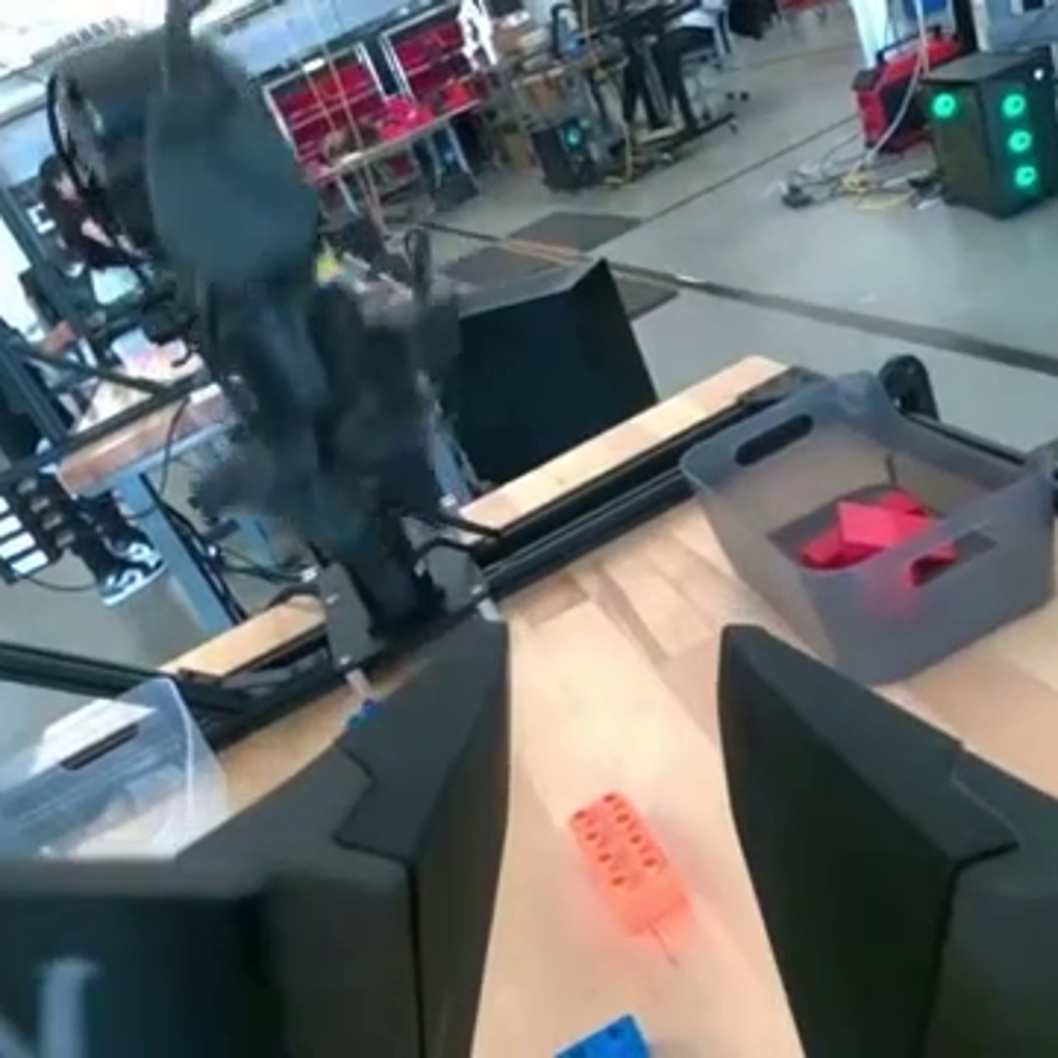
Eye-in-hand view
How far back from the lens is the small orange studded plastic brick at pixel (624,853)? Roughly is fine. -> Around 17 inches.
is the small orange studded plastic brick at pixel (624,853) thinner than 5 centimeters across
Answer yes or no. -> Yes
